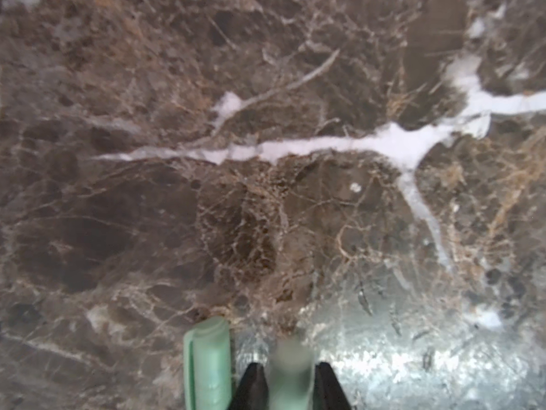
- gripper translation to the pale green pen cap seen at x=207, y=338: 2.7 cm to the left / 0.3 cm up / 1.1 cm forward
